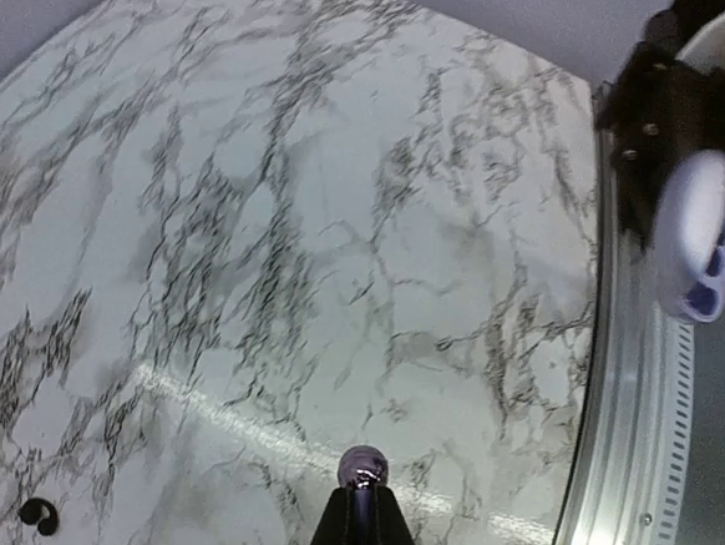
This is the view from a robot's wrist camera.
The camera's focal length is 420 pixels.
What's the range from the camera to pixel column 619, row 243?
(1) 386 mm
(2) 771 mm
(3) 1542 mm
1
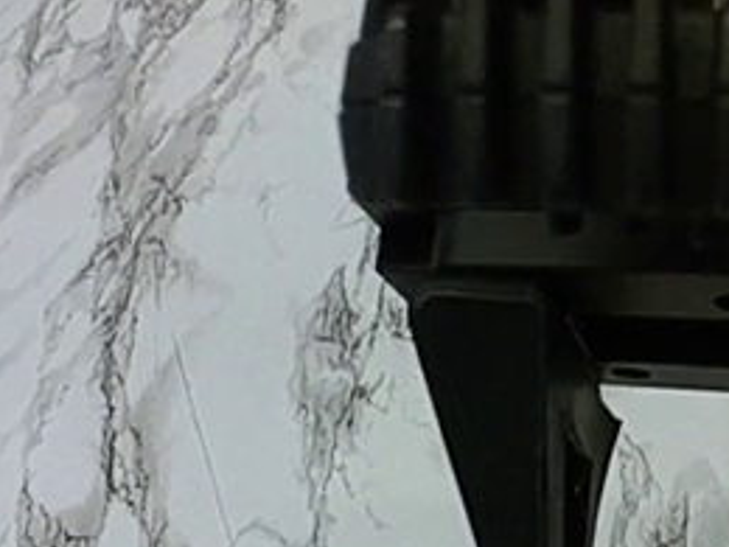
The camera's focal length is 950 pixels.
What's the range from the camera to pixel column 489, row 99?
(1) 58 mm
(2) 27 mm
1
